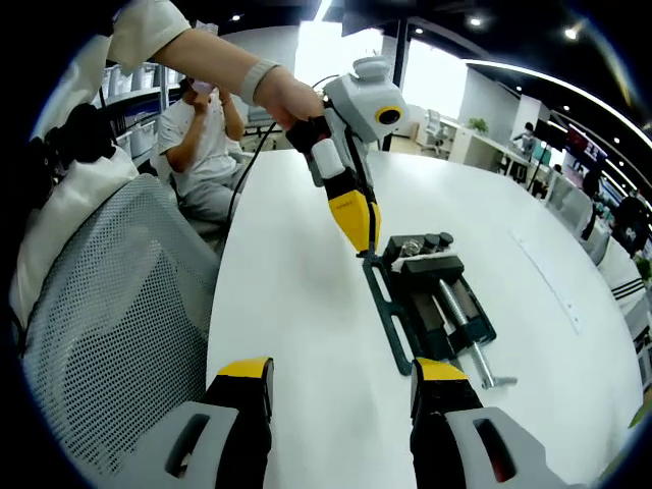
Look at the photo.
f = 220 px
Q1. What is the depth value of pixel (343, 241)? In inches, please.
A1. roughly 12.0 in

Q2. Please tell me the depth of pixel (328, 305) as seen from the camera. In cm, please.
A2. roughly 22.9 cm

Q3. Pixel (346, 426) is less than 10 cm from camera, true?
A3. no

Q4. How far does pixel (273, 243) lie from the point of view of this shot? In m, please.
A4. roughly 0.290 m

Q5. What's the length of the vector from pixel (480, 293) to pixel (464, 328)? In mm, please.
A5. roughly 120 mm

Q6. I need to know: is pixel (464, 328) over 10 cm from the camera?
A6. yes

